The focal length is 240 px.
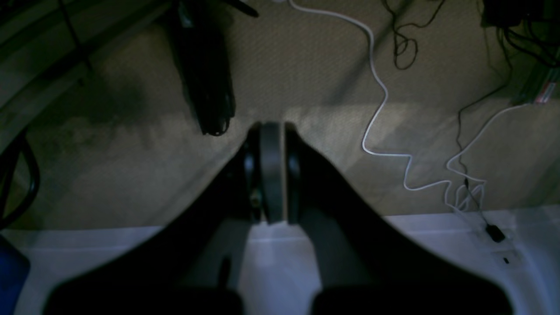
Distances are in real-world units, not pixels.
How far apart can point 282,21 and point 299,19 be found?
0.013 metres

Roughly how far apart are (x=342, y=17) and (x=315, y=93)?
2.60 inches

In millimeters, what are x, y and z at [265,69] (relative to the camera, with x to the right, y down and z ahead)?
(-13, -78, 212)

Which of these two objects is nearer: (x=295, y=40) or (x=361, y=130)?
(x=295, y=40)

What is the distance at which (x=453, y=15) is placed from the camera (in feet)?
0.646

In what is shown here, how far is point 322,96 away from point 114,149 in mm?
220

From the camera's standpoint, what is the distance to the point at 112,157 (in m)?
0.254

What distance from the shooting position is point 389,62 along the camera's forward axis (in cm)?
21.9

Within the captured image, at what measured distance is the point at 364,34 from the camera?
7.89 inches

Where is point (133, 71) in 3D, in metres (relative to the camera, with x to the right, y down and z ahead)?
(-0.124, -0.072, 0.200)

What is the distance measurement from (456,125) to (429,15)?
0.447 ft

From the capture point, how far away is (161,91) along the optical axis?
0.703 feet

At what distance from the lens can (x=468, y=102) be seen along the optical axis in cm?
25.3

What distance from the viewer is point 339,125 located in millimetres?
258

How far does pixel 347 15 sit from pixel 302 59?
0.048 meters

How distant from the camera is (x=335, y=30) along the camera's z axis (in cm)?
19.6

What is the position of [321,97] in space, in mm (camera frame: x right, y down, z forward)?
(40, -59, 235)

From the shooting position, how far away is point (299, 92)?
22.9 cm

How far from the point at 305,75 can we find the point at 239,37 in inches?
2.55
